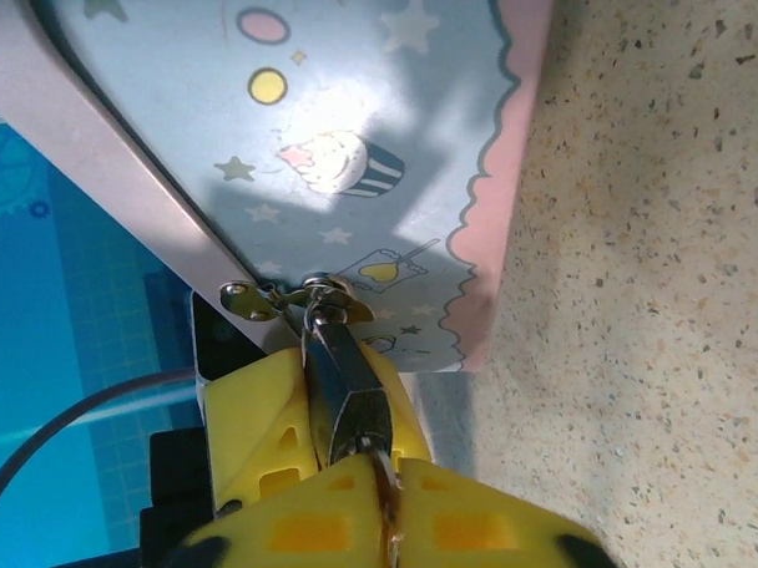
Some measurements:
How far apart are the fingertips and the dark padlock at (344, 374)? Answer in a sentence. Answer: The dark padlock at (344, 374) lies roughly 2.4cm from the fingertips.
Quick one: fingertip distance to the thin silvery key at (384, 492)? Reply in plain English. Answer: Distance from the fingertips to the thin silvery key at (384, 492): 1.5cm.
